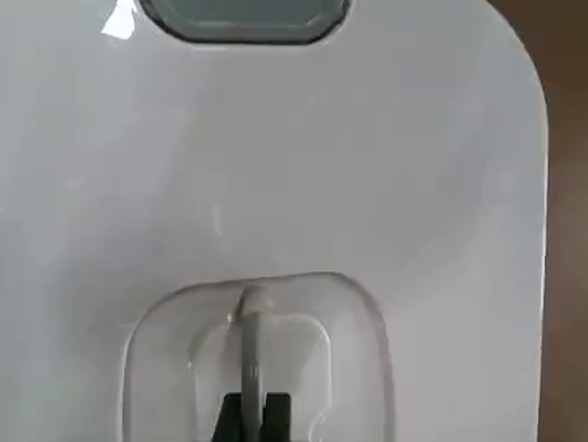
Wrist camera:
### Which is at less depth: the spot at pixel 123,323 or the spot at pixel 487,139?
The spot at pixel 123,323.

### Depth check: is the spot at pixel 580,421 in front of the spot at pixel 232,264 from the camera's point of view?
No.

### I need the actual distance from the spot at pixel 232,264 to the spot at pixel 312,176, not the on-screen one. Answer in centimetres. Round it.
Approximately 4 cm.

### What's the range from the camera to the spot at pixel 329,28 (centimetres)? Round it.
Approximately 17 cm.

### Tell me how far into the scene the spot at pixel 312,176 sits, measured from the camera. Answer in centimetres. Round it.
Approximately 17 cm.

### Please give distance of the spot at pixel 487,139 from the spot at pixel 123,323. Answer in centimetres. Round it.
Approximately 14 cm.

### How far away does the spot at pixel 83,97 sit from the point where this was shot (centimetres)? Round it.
Approximately 15 cm.

